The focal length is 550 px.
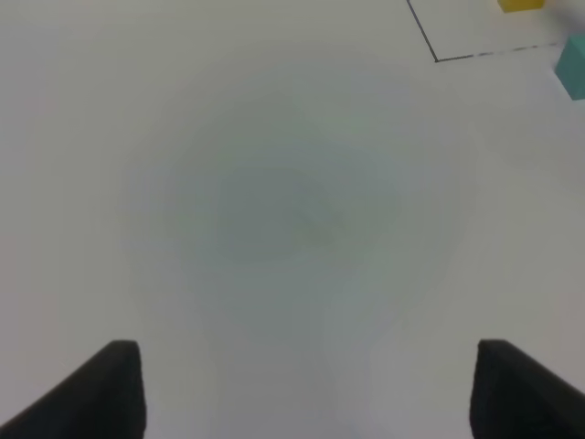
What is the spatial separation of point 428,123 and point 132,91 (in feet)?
0.849

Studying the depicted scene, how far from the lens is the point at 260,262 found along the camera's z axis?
394 mm

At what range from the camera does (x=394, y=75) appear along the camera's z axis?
50.7 cm

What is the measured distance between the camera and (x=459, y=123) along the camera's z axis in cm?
47.3

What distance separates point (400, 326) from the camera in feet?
1.205

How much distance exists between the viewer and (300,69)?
1.678 ft

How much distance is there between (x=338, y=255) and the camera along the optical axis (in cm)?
39.8

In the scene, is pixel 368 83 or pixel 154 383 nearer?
pixel 154 383

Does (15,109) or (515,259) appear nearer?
(515,259)

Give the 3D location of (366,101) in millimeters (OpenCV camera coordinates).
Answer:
(60, -106, 488)

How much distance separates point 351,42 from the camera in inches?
20.97

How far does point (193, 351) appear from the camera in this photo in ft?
1.166

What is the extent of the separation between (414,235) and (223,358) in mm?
164

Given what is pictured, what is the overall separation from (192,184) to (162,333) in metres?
0.125

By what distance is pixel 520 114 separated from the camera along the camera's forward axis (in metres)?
0.480

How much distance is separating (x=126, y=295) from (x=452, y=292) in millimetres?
222

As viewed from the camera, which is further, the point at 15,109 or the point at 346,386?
the point at 15,109

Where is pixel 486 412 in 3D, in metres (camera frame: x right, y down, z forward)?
(0.033, 0.033, 0.097)

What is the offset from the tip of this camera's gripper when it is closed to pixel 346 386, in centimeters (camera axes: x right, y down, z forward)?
(2.7, 7.1, 22.0)

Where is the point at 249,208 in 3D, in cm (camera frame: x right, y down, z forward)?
(-3.6, -1.1, 42.1)

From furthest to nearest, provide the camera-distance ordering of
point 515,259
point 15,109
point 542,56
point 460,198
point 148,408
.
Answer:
1. point 542,56
2. point 15,109
3. point 460,198
4. point 515,259
5. point 148,408

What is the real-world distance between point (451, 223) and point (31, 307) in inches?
11.79

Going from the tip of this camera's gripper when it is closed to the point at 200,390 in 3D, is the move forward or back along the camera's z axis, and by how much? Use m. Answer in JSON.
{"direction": "forward", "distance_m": 0.217}

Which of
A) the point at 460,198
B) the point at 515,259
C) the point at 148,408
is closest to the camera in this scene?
the point at 148,408

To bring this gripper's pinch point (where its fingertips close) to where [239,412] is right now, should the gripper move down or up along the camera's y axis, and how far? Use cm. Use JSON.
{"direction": "down", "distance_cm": 8.3}

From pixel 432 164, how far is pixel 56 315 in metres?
0.299

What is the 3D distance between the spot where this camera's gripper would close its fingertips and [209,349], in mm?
245
